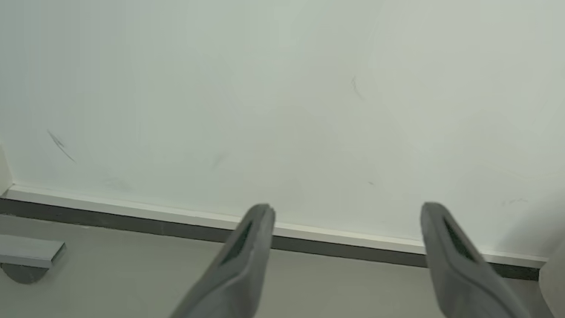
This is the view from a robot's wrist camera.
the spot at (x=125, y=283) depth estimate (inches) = 26.0
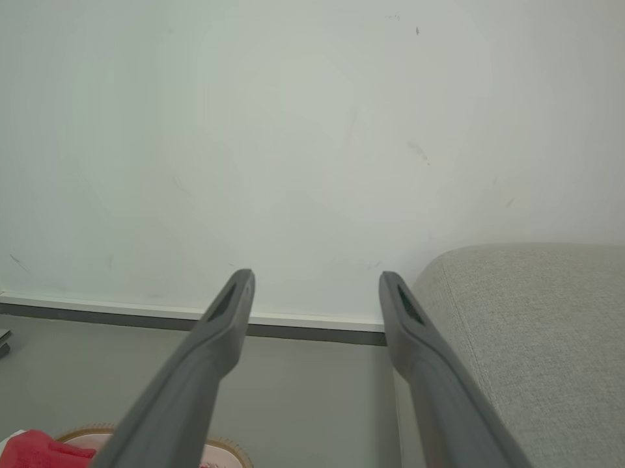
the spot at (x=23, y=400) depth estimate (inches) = 23.8
